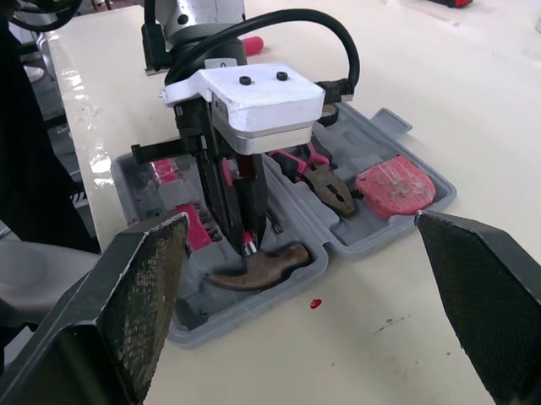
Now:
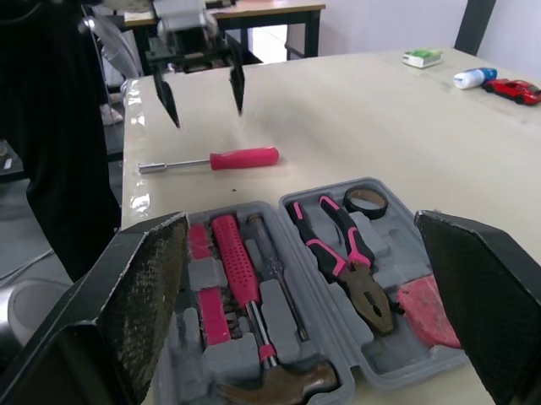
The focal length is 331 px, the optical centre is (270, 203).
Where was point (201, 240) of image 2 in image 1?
[166, 166]
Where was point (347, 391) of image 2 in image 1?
[321, 262]
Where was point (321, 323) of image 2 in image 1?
[292, 215]
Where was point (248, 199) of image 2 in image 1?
hidden
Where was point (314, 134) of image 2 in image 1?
[260, 58]
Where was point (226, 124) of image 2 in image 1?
hidden
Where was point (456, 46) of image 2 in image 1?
out of view
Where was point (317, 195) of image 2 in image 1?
hidden
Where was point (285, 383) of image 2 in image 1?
[268, 266]
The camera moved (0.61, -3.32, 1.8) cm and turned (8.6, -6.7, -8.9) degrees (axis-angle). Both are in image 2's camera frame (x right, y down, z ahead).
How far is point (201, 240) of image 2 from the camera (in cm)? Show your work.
In image 1: (166, 166)
Lens distortion: small
With the camera's turn undone = (166, 166) rotated by (-8.6, 6.7, 8.9) degrees = (211, 204)
Disparity in y = 204 − 240 = -36 px
Pixels from centre = 204 − 203 = 1 px
Depth = (focal length × move down − pixels from centre × move ahead) / disparity = (331 × (-3.32) − 1 × 1.8) / (-36) = (-1098.92 − 1.8) / (-36) = -1100.72 / (-36) = 30.6 cm
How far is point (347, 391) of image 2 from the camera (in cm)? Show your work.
In image 1: (321, 262)
Lens distortion: small
With the camera's turn undone = (321, 262) rotated by (-8.6, 6.7, 8.9) degrees = (350, 328)
Disparity in y = 328 − 391 = -63 px
Pixels from centre = 328 − 203 = 125 px
Depth = (focal length × move down − pixels from centre × move ahead) / disparity = (331 × (-3.32) − 125 × 1.8) / (-63) = (-1098.92 − 225) / (-63) = -1323.92 / (-63) = 21.0 cm
